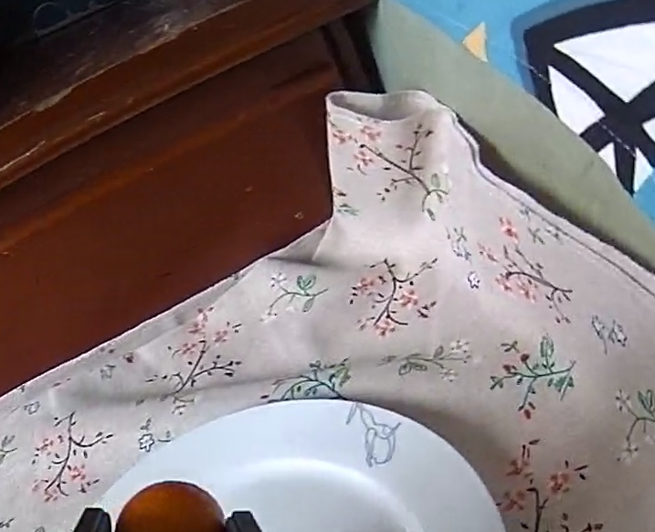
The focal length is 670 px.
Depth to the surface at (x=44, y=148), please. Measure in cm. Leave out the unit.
31.8
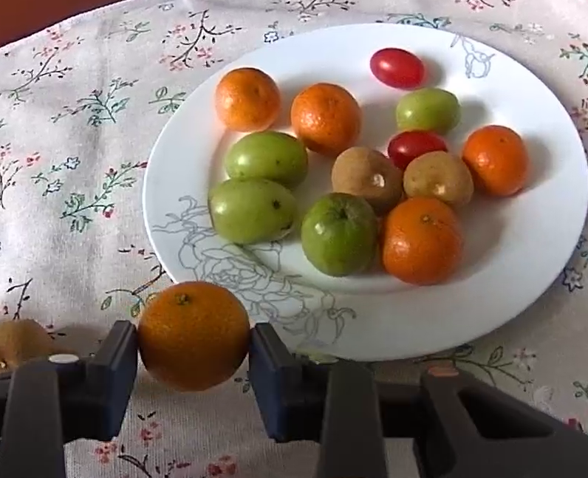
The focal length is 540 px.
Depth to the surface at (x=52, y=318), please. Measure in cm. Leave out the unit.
22.5
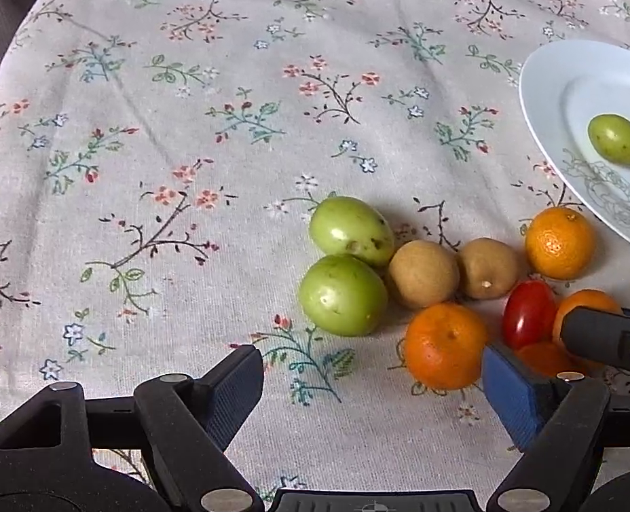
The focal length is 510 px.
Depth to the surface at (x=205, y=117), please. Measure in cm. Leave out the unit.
25.4
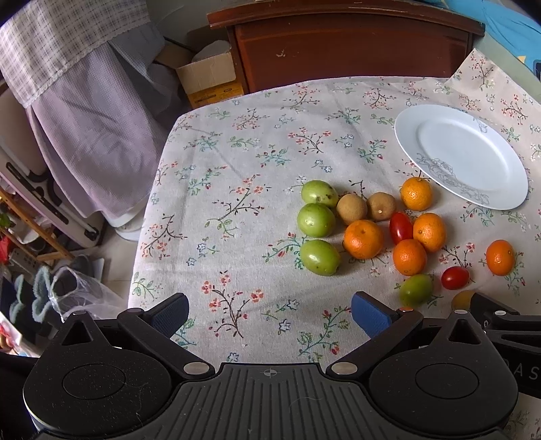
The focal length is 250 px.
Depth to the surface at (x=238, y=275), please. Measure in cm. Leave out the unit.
21.3
